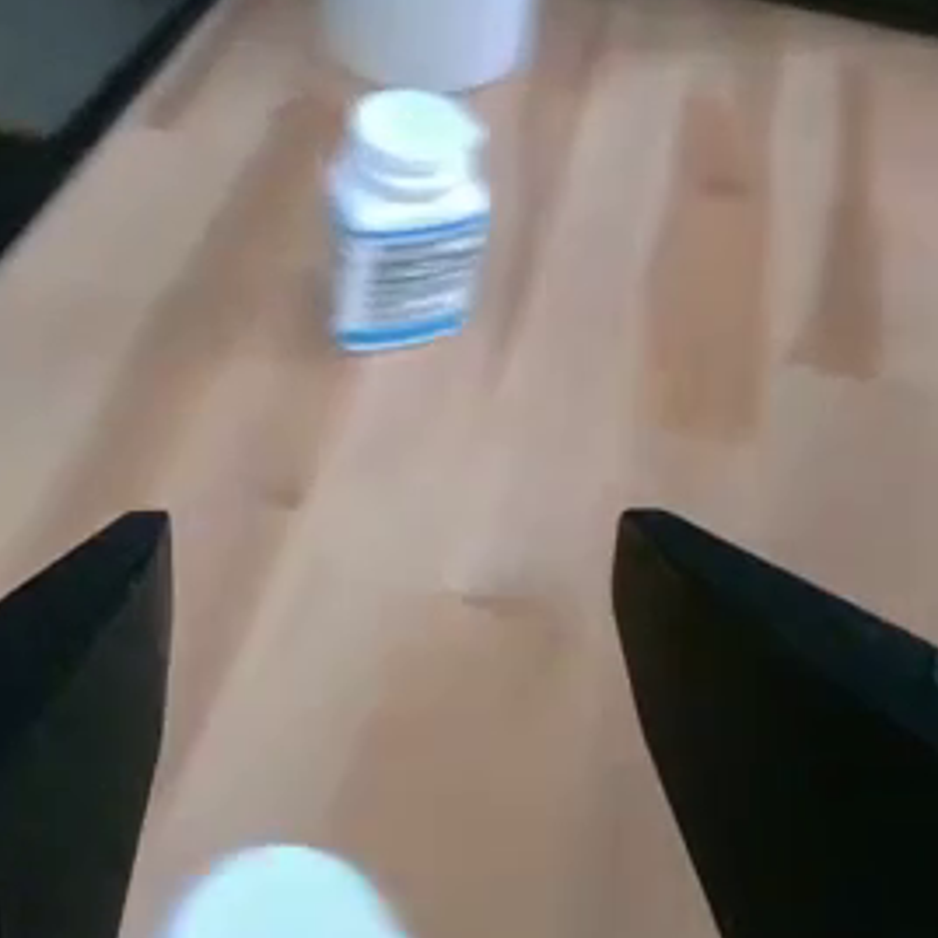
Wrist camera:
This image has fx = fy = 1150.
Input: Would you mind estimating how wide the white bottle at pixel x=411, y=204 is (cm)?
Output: around 5.1cm
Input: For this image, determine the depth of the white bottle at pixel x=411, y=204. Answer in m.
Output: around 0.369m
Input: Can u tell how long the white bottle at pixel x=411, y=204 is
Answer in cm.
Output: around 9.0cm
